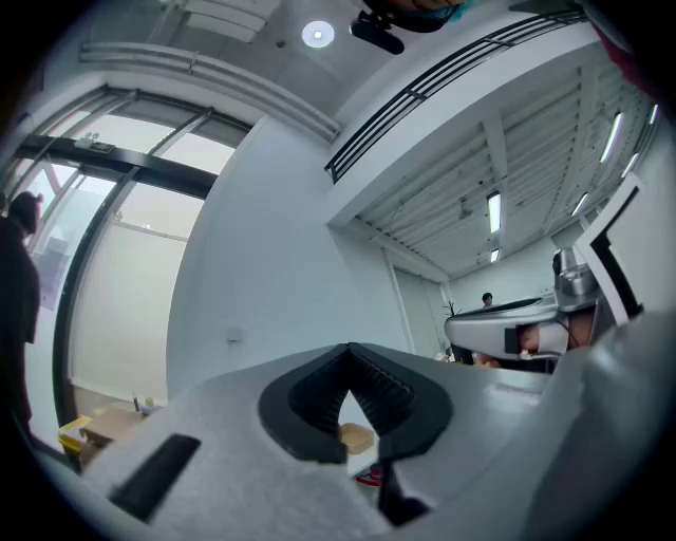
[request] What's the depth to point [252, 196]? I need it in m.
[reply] 1.22
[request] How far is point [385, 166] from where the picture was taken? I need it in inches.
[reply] 49
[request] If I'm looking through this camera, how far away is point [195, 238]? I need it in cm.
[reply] 78
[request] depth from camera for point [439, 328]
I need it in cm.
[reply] 383
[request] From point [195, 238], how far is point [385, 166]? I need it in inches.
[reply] 61
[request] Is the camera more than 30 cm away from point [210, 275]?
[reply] yes
